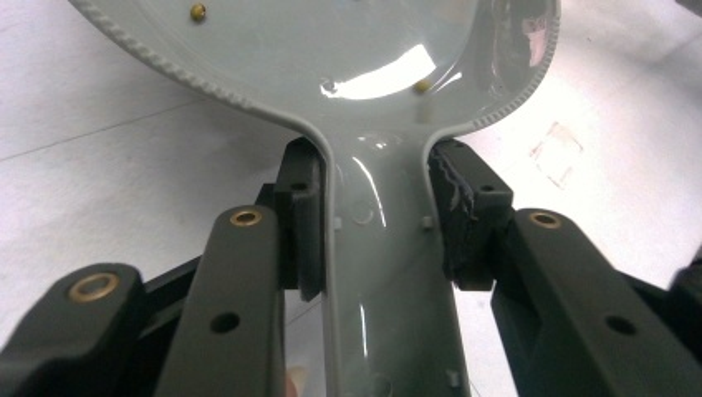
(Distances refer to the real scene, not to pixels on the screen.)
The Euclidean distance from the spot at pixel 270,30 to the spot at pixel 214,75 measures 0.025 m.
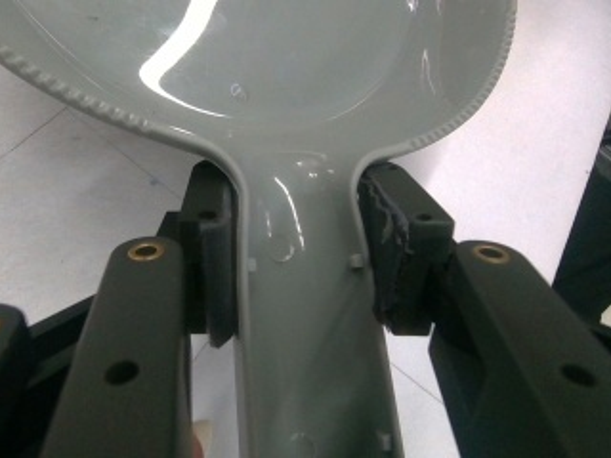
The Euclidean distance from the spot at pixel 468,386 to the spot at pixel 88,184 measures 0.128 m.
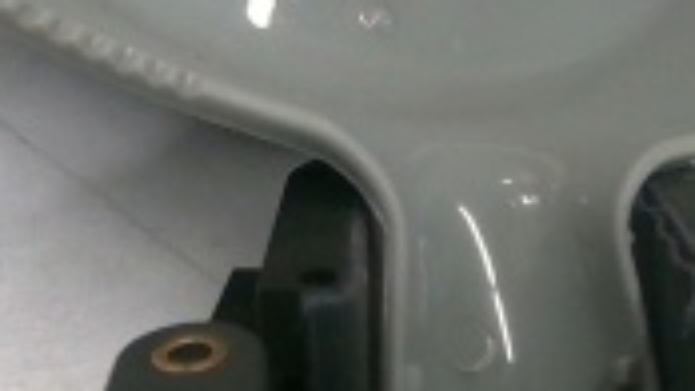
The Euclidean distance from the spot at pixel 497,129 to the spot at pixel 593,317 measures 0.029 m.
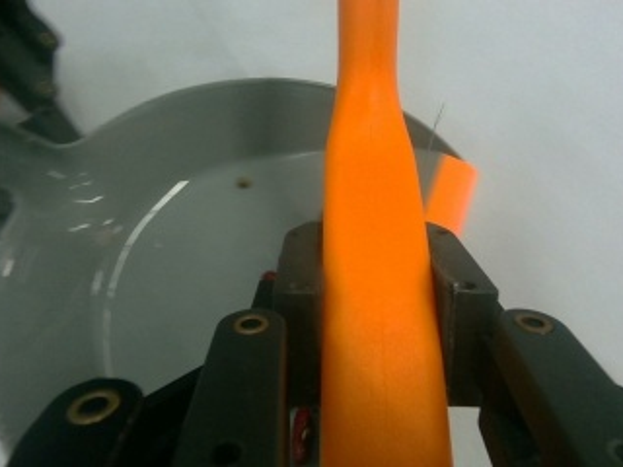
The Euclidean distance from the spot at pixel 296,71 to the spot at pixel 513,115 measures 0.117 m.
